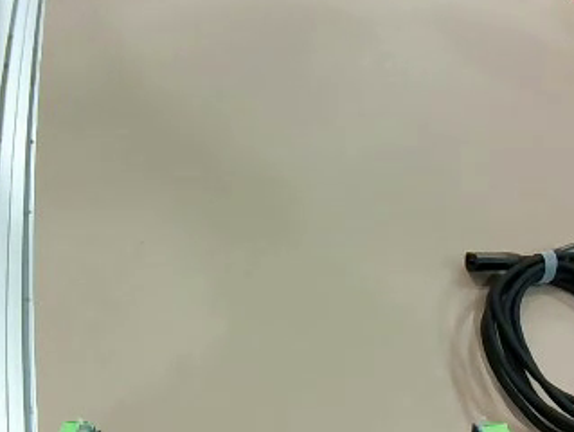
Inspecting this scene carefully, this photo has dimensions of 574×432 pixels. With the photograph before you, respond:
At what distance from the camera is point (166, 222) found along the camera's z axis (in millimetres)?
362

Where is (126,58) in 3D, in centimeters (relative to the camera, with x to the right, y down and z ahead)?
(-11.3, -11.4, 44.8)

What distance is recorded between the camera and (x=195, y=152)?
403 millimetres

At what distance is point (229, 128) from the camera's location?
1.390ft

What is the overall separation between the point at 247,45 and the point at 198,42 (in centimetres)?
3.7

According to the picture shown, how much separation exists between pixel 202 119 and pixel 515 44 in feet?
1.15

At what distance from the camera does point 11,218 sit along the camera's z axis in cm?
51.4

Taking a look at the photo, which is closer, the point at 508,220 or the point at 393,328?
the point at 393,328

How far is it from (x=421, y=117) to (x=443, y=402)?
0.23m

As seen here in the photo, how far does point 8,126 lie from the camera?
0.58 metres

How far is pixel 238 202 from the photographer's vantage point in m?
0.38

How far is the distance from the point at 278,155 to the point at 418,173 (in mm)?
98

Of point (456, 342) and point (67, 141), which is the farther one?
point (67, 141)

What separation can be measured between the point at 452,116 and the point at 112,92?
25.4cm

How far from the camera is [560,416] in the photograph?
31.7cm

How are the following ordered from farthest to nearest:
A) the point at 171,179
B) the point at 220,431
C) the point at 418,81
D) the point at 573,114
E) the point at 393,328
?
the point at 573,114, the point at 418,81, the point at 171,179, the point at 393,328, the point at 220,431

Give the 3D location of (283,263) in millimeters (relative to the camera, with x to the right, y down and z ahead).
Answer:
(-2, 26, 362)

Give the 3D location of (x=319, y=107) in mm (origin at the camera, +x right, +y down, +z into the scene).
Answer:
(23, -77, 459)

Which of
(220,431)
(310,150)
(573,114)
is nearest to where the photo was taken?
(220,431)

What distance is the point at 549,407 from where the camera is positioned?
32.0 cm

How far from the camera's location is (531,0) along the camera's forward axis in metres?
0.69

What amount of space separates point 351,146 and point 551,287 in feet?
0.53

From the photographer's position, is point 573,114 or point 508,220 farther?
point 573,114
